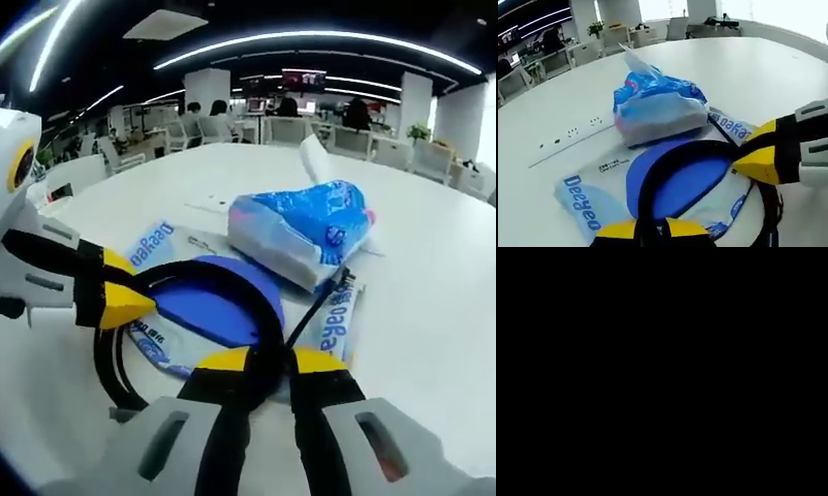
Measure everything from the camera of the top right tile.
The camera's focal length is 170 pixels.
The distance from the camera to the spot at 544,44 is 184 centimetres.
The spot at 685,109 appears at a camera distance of 19 centimetres.
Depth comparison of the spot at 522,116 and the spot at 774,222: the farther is the spot at 522,116.
